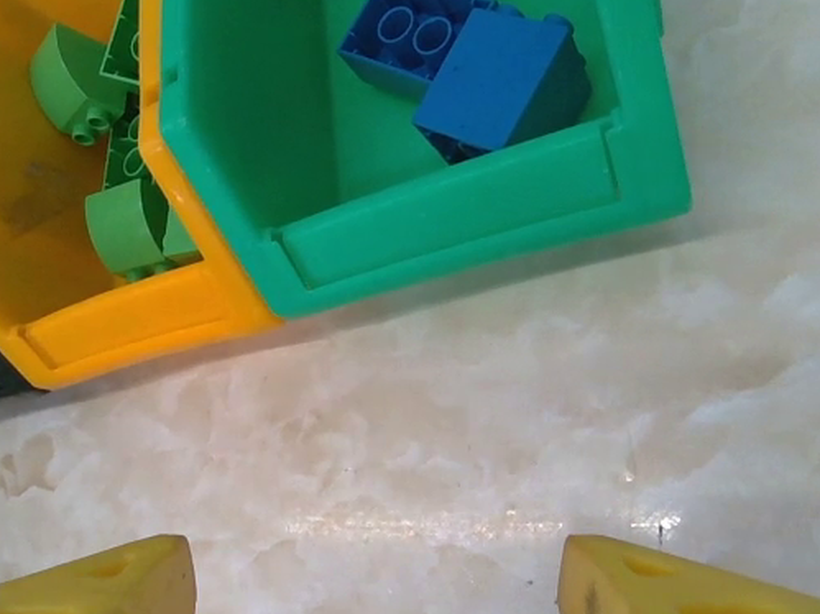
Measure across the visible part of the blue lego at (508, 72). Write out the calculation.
Real size ≈ 4.4 cm
Edge pixels: (423, 100), (577, 51)
Size in pixels = sqrt((577 - 423)^2 + (100 - 51)^2) = 162 px
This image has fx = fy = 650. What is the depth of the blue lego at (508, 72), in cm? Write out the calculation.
Distance from the camera = focal length * real size / size in pixels = 650 * 4.4 / 162 = 17.7 cm
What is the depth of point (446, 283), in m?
0.211
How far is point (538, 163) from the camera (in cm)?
15.7
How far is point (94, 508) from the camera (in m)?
0.271
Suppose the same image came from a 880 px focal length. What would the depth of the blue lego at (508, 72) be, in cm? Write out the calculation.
Distance from the camera = focal length * real size / size in pixels = 880 * 4.4 / 162 = 23.9 cm
